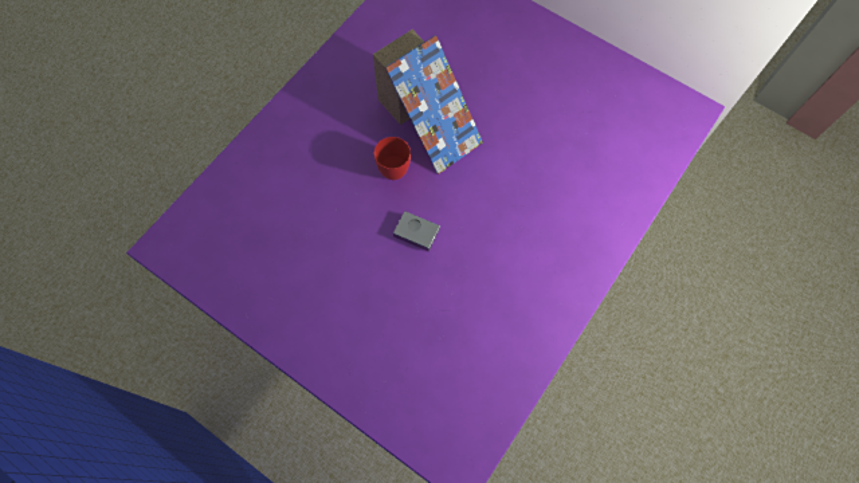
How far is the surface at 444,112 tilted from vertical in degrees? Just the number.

41

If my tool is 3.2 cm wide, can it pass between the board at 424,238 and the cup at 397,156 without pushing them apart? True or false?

True

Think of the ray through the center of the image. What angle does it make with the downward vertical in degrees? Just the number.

21

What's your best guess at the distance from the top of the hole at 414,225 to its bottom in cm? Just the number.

0.5

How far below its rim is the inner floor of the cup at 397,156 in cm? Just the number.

5.2

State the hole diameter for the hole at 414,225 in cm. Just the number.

2.2

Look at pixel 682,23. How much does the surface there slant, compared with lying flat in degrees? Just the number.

90

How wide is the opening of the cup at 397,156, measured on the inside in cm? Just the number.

5.7

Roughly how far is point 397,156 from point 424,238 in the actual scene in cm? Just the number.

16.3

